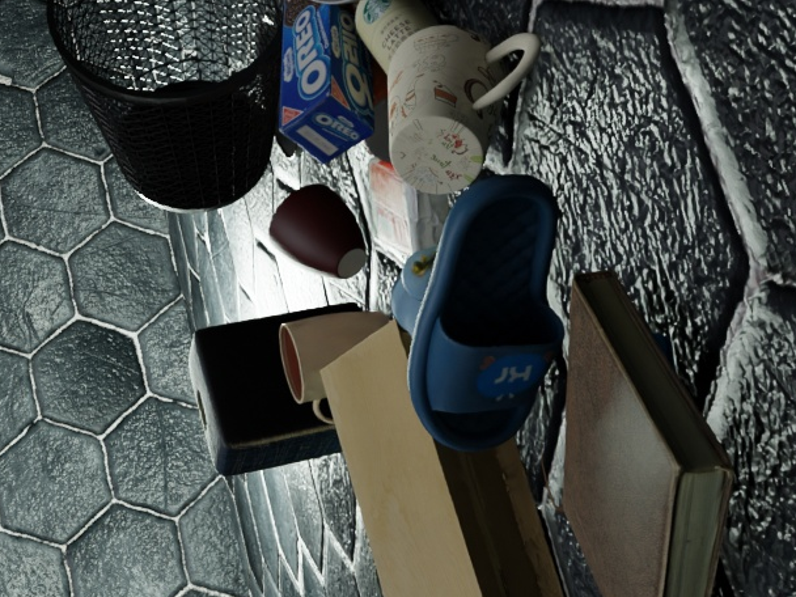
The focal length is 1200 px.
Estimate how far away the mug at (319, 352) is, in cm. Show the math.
Endpoints: (281, 325), (387, 325)
Real size ≈ 10.6 cm
Size in pixels = 387 − 281 = 106 px
Depth = focal length × real size / size in pixels = 1200 × 10.6 / 106 = 120.0 cm
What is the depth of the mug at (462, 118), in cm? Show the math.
Endpoints: (452, 25), (452, 194)
Real size ≈ 10.8 cm
Size in pixels = 194 − 25 = 169 px
Depth = focal length × real size / size in pixels = 1200 × 10.8 / 169 = 76.7 cm
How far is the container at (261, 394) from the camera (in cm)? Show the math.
Endpoints: (274, 314), (274, 467)
Real size ≈ 16.0 cm
Size in pixels = 467 − 314 = 153 px
Depth = focal length × real size / size in pixels = 1200 × 16.0 / 153 = 125.5 cm
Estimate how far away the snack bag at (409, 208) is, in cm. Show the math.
Endpoints: (390, 163), (390, 253)
Real size ≈ 7.7 cm
Size in pixels = 253 − 163 = 90 px
Depth = focal length × real size / size in pixels = 1200 × 7.7 / 90 = 102.7 cm
